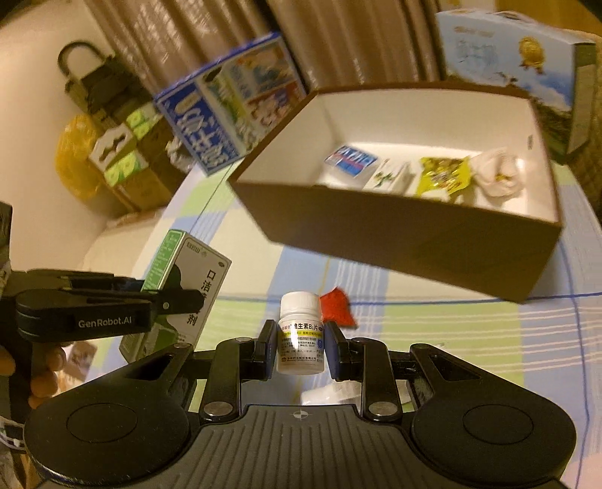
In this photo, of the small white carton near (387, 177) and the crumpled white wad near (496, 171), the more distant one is the small white carton.
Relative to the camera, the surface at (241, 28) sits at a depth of 103 cm.
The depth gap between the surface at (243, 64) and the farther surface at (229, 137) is 11 cm.
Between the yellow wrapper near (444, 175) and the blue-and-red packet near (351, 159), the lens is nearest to the yellow wrapper.
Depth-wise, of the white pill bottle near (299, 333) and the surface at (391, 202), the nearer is the white pill bottle near (299, 333).
